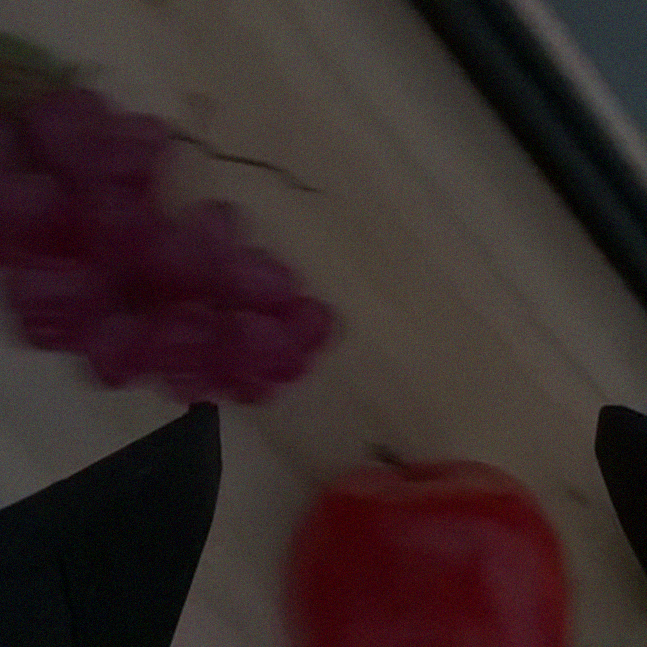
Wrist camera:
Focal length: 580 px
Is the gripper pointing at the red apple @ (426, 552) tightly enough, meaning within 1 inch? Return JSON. {"answer": false}
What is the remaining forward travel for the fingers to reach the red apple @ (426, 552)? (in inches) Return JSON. {"answer_in": 0.7}
